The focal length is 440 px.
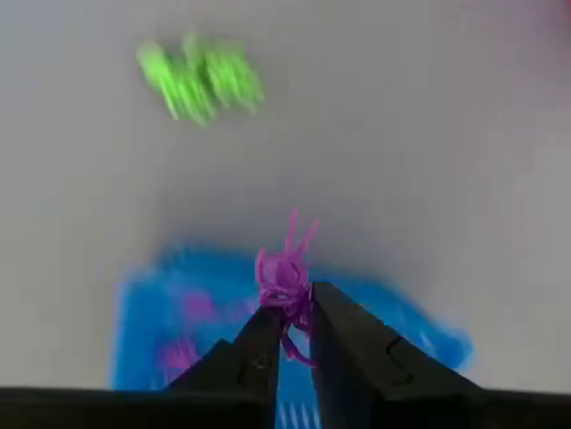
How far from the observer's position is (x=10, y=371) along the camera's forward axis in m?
0.245

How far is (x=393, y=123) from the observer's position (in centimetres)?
21.9

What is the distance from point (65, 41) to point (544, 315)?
0.995 ft

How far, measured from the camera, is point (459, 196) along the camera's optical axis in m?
0.239

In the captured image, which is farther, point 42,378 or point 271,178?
point 42,378

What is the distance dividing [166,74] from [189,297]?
4.65 inches

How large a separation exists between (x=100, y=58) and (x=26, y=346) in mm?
171

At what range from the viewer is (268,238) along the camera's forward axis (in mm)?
233

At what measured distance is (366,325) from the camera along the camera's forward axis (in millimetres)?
80

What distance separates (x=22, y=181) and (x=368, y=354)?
0.202 m

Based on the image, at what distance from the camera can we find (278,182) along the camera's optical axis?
223mm

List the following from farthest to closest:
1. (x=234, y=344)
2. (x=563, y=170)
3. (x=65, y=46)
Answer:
(x=563, y=170) → (x=65, y=46) → (x=234, y=344)

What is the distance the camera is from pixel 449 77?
21.5 cm

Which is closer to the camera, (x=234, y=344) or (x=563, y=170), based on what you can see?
(x=234, y=344)

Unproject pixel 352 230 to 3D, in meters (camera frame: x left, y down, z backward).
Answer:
(-0.035, 0.008, -0.238)

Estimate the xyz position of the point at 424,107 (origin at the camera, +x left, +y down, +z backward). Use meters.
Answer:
(-0.066, -0.051, -0.218)

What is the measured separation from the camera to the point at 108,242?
223mm

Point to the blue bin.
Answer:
(206, 333)
